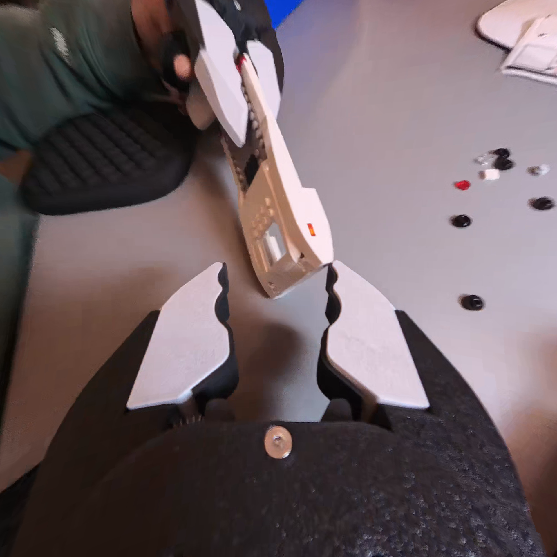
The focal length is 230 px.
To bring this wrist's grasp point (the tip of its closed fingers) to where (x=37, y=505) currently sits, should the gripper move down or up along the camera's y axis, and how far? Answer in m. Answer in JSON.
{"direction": "down", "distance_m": 0.051}

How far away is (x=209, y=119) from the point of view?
0.573ft

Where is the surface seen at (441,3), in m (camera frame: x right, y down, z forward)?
(0.187, -0.316, 0.269)

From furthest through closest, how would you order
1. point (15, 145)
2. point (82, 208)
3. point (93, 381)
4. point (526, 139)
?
1. point (15, 145)
2. point (82, 208)
3. point (526, 139)
4. point (93, 381)

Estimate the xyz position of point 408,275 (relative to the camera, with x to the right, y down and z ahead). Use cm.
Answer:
(9.4, -0.2, 17.0)

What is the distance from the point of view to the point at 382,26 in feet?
0.888

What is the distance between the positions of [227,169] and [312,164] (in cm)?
8.4

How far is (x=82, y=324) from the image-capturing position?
0.638 feet

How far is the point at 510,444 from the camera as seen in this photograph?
131 millimetres

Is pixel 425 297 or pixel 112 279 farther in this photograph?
pixel 112 279

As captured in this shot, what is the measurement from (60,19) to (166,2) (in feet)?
0.546

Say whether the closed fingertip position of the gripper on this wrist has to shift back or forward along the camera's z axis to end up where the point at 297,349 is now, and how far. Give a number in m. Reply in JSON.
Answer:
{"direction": "forward", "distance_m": 0.020}

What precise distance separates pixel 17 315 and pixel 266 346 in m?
0.225

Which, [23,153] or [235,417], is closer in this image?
[235,417]

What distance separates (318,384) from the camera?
0.259ft

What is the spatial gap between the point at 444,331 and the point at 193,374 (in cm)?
16.1

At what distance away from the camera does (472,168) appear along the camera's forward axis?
19.2 cm

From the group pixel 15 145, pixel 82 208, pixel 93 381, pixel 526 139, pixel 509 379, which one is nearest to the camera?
pixel 93 381

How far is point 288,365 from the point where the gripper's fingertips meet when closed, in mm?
71

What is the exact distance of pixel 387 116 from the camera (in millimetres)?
224

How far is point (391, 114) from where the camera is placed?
22.4 centimetres

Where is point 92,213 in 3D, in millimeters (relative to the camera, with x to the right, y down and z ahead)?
(-189, -66, 237)

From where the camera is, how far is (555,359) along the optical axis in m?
0.141

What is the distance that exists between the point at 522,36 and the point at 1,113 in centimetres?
54.3

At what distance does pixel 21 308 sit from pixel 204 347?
245 millimetres

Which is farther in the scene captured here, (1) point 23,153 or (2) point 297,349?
(1) point 23,153

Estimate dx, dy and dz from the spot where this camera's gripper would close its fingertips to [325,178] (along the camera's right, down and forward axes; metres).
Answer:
(0.043, -0.081, 0.066)
